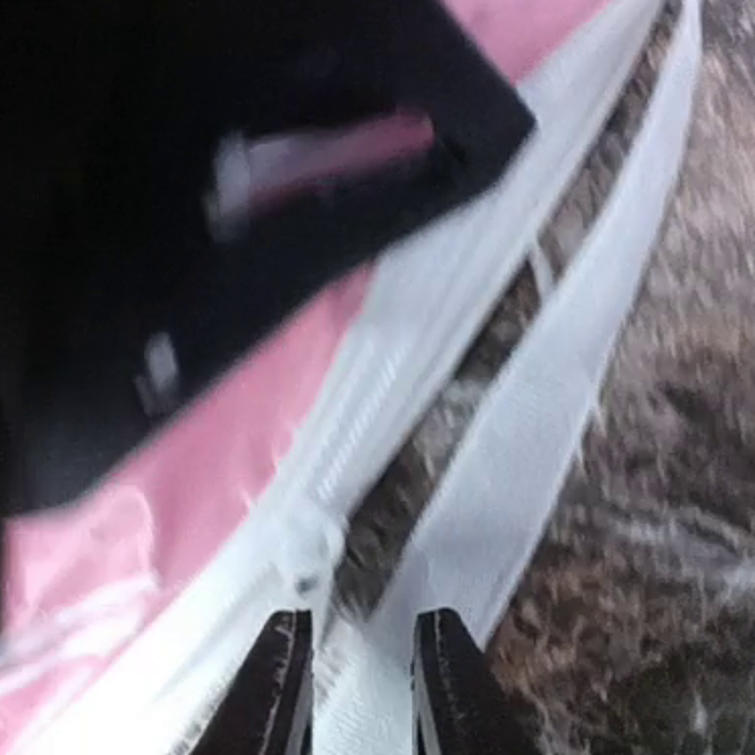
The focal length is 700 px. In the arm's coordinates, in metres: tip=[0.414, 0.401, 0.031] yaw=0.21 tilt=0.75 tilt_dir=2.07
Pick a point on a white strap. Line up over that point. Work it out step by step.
White strap: at (482, 526)
Where the gripper would land: (389, 615)
Gap right in the image ≈ 0.016 m
Gap up in the image ≈ 0.016 m
Image right, in the arm's axes = (cos(yaw), sin(yaw)) = (cos(0.21), sin(0.21)) = (0.978, 0.208)
Image up, in the arm's axes = (-sin(yaw), cos(yaw)) = (-0.208, 0.978)
Move = gap right * image right + gap up * image up = 0.016 * (0.978, 0.208) + 0.016 * (-0.208, 0.978) = (0.012, 0.019) m
Goal = tip + move = (0.414, 0.401) + (0.012, 0.019) = (0.426, 0.420) m
Distance to move = sqrt(0.012^2 + 0.019^2) = 0.022 m
Lined up before the move (within 0.02 m)? 0.022 >= 0.02, so no
